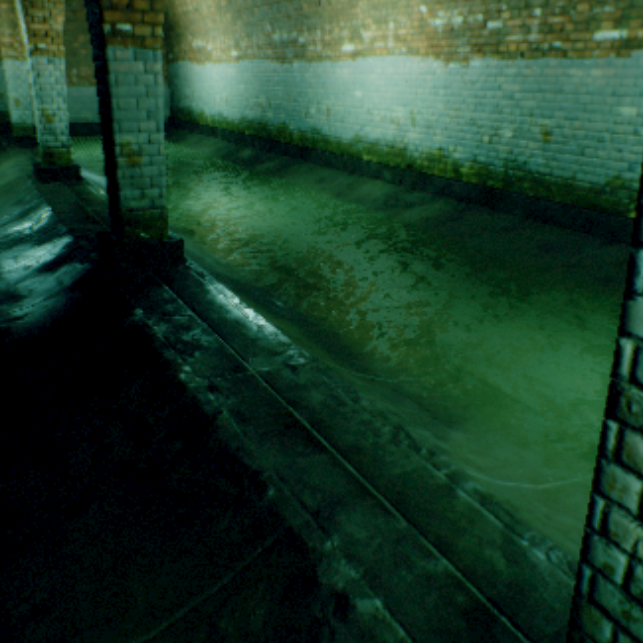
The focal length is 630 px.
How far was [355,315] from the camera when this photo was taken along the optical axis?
5.49 m

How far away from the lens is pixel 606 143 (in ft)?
22.3

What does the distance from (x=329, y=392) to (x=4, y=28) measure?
42.2ft

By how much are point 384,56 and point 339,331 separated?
20.7 feet

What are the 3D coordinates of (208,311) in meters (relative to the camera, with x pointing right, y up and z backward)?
(-0.83, 0.09, -4.53)

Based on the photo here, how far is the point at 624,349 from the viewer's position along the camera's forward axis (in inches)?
51.5

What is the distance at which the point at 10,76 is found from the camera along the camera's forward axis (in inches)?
504

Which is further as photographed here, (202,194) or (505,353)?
(202,194)

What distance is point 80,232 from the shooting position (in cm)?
656

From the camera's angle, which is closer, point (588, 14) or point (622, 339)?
point (622, 339)

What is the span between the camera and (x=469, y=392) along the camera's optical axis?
4.25 m

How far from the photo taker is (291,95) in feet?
40.9

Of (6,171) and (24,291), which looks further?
(6,171)

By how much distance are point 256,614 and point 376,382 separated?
1992 mm

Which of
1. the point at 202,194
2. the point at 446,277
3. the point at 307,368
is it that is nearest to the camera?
the point at 307,368

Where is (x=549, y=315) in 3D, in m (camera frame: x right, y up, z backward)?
(2.09, 0.08, -6.01)

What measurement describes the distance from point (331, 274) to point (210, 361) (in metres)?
3.42

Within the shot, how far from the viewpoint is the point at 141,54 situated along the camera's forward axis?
15.9 ft

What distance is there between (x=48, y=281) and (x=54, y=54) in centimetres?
494

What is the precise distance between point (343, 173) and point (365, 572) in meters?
9.31

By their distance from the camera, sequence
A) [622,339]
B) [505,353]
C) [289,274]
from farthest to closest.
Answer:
1. [289,274]
2. [505,353]
3. [622,339]

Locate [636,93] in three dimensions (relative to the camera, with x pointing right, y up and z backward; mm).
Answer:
(3134, 2308, -6397)

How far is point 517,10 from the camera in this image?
7367mm
